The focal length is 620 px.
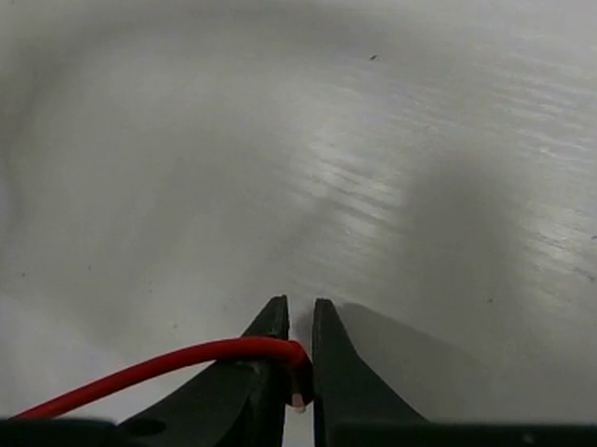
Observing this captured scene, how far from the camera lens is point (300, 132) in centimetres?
16.1

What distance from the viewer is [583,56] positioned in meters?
0.130

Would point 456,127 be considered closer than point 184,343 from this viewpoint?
Yes

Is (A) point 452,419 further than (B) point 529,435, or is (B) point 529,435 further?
(A) point 452,419

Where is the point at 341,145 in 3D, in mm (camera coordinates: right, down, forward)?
(11, -19, 155)

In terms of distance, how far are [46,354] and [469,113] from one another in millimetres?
146

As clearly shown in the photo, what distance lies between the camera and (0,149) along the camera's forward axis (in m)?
0.215

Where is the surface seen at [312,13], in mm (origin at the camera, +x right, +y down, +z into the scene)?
(4, -54, 162)

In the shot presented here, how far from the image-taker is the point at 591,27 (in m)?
0.129

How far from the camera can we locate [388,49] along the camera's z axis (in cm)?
15.1

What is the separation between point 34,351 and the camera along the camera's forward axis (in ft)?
0.655

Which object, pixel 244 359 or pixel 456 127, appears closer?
pixel 244 359

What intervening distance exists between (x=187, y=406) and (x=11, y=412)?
0.145 meters

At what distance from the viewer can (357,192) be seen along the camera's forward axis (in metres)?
0.152

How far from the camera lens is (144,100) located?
0.611 feet

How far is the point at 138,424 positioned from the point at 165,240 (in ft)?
0.342

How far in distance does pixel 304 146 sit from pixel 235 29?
4.1 centimetres
